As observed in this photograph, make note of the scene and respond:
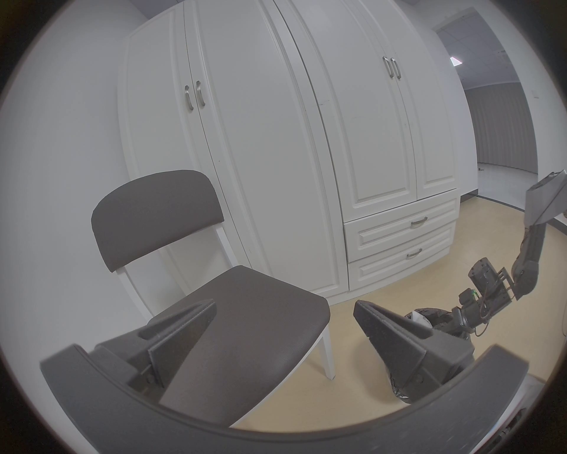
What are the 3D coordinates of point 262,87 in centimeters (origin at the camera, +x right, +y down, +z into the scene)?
(-7.1, -46.9, 40.1)

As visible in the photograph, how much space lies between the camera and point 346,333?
1.853 ft

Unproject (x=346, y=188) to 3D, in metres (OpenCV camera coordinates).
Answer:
(0.234, -0.146, 0.532)

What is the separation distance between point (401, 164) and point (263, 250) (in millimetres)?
671

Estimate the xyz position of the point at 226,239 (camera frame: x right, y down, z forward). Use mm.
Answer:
(-198, 39, 511)

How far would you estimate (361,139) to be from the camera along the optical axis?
18.71 inches

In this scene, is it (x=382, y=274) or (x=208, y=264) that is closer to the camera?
(x=208, y=264)

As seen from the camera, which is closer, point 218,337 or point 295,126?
point 218,337

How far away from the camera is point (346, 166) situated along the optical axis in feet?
1.662

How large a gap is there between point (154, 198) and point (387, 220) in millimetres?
826

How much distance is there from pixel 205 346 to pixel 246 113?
0.639m

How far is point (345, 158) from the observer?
497 mm

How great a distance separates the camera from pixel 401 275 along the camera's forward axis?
709 millimetres

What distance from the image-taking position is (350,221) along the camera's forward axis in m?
0.574

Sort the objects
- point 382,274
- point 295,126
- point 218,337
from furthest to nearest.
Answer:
point 382,274
point 295,126
point 218,337

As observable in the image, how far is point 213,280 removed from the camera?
45.4 cm

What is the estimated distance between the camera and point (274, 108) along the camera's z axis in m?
0.429

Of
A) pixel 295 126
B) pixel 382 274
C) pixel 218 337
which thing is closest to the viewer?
pixel 218 337

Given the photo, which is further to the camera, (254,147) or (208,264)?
(208,264)

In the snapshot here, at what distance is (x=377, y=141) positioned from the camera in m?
0.478

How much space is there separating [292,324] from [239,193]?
0.433 meters

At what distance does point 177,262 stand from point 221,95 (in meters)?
0.682

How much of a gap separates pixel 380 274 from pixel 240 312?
2.285 feet
